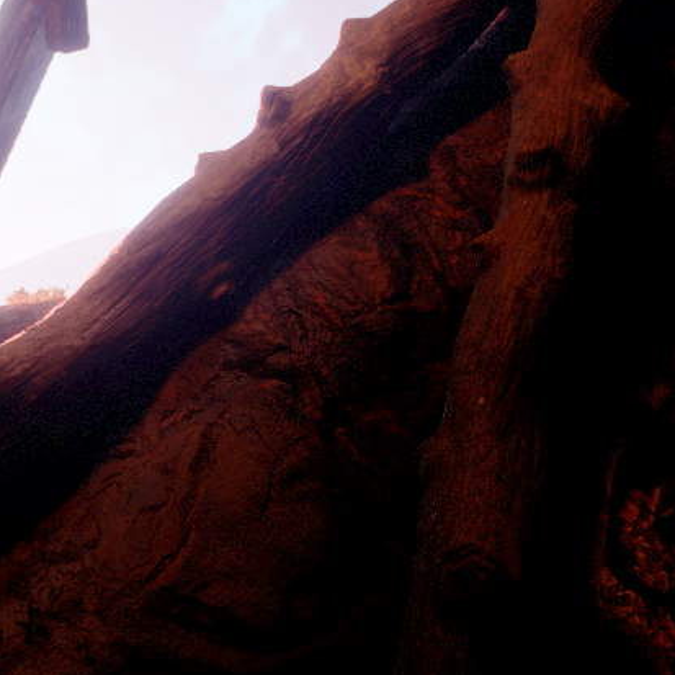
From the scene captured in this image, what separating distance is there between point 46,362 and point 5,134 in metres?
1.35

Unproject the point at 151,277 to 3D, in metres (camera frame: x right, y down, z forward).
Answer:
(-0.69, -0.23, 1.88)

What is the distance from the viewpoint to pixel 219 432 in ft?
6.35

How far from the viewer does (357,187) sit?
7.69ft

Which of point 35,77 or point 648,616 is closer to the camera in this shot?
point 648,616

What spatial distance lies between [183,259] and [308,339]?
557 mm

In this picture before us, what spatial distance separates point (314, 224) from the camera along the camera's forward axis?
2.25m

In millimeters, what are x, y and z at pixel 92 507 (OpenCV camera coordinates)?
(-872, 595, 1893)

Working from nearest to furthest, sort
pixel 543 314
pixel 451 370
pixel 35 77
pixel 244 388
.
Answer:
pixel 543 314 → pixel 451 370 → pixel 244 388 → pixel 35 77

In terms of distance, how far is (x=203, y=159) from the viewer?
2.03 metres

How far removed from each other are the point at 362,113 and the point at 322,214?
462 millimetres

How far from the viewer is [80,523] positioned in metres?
1.87

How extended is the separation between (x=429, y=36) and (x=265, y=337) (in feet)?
4.95

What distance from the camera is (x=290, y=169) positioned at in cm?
201

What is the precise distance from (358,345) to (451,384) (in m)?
0.39

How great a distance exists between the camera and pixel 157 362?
2077 millimetres

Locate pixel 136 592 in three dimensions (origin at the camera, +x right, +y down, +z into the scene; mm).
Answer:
(-637, 794, 1719)

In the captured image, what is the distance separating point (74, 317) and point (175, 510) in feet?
2.48

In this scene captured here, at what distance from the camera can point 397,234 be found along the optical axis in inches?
85.6

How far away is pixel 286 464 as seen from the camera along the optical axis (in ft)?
6.24

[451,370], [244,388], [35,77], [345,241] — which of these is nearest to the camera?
[451,370]

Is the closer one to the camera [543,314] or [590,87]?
[543,314]

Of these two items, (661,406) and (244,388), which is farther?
(661,406)
